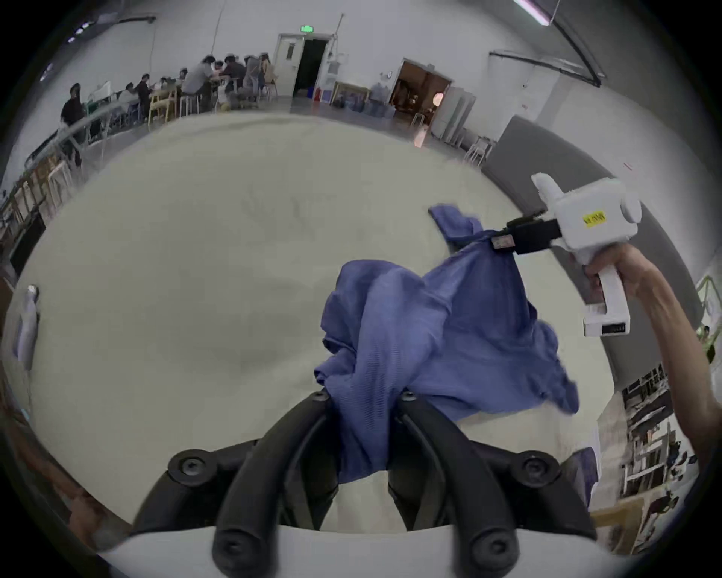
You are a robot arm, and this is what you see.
**I want the depth gap: how far behind the point at (195, 212) is the point at (389, 139)?
(a) 15.1 cm
(b) 29.9 cm
(c) 59.2 cm
(d) 117.0 cm**
c

**Straight-line distance, the point at (195, 212) to the point at (499, 164)?
(a) 209.9 cm
(b) 294.1 cm
(c) 107.0 cm
(d) 149.9 cm**
d

**From the camera's point of view, is the point at (499, 164) more than 50 cm away?
(a) No
(b) Yes**
b

